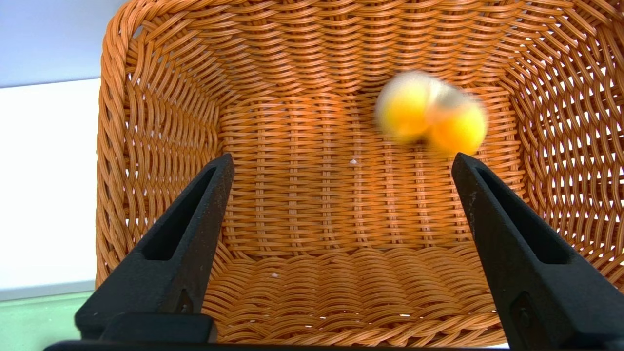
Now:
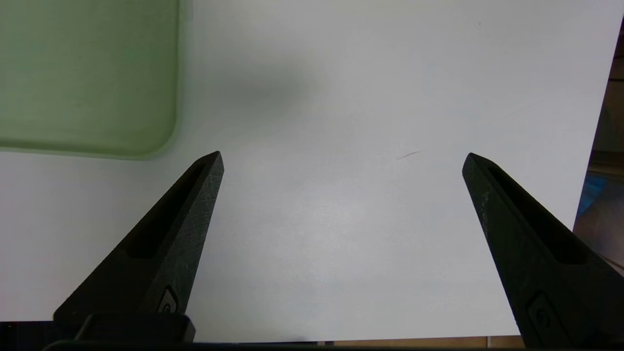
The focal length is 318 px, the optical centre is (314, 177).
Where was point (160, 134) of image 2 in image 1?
out of view
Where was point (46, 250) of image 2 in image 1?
out of view
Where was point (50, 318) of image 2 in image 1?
out of view
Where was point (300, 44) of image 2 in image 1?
out of view
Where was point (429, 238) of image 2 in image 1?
out of view
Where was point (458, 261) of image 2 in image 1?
out of view
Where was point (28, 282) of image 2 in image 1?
out of view
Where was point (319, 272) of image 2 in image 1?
out of view
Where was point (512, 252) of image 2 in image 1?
on the gripper
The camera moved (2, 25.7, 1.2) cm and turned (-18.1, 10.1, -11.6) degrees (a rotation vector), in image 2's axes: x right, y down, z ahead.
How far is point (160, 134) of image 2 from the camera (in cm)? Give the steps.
Same point in image 1: out of view, so can't triangulate
Depth by eye: about 25.3 cm
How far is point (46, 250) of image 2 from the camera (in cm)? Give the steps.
Same point in image 1: out of view, so can't triangulate
Depth by eye: about 25.2 cm
